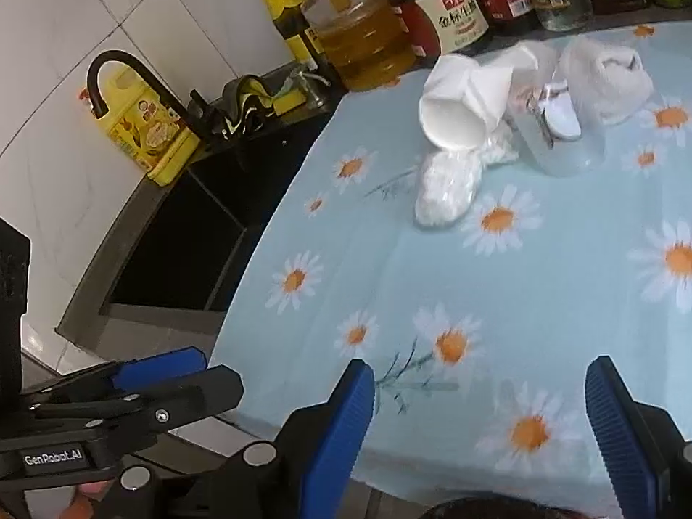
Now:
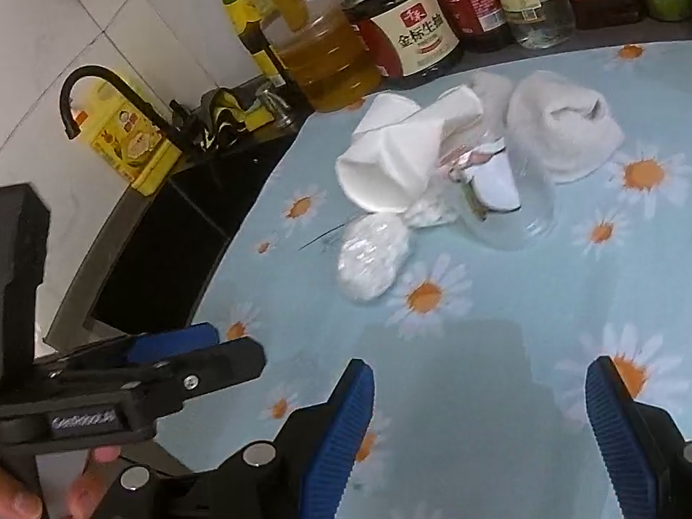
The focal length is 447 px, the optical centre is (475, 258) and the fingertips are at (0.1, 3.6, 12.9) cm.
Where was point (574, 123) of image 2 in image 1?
[618, 72]
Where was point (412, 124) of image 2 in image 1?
[485, 70]
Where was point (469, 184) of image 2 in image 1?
[542, 115]
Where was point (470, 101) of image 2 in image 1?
[527, 58]
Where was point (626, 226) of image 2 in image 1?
[664, 153]
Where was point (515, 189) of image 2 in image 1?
[577, 122]
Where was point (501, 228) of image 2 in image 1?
[563, 158]
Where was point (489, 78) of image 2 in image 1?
[535, 45]
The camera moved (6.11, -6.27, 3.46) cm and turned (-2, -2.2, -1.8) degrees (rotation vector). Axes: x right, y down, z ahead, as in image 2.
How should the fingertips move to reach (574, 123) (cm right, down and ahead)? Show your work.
Same point in image 1: (618, 72)
Lens distortion: too large to triangulate
Depth ~ 24.7 cm
Right of the camera ~ 5.7 cm
Down from the camera ~ -7.9 cm
Offset = (right, down, depth) - fingertips = (5.7, -7.9, 24.7) - (0.1, 3.6, 12.9) = (5.6, -11.5, 11.8) cm
Between the fingers? no
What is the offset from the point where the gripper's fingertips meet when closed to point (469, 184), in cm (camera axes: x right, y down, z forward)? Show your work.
Same point in image 1: (542, 115)
Lens distortion: small
Corrected for the turn = (542, 115) rotated by (2, 2.2, 1.8) degrees = (565, 99)
Parallax in x = 565 - 469 = 96 px
Pixels from centre = 565 - 475 = 90 px
Depth = (focal length * move right - pixels from centre * move ahead) / parallax = (447 * 6.11 - 90 * 3.46) / 96 = (2731.17 - 311.4) / 96 = 2419.77 / 96 = 25.2 cm
Right of the camera = (x - centre x) * depth / focal length = (469 - 475) * 25.2 / 447 = -0.3 cm
Down from the camera = (y - centre y) * depth / focal length = (184 - 258) * 25.2 / 447 = -4.2 cm
Offset = (right, down, depth) - fingertips = (-0.3, -4.2, 25.2) - (0.1, 3.6, 12.9) = (-0.4, -7.8, 12.3) cm
Between the fingers? no
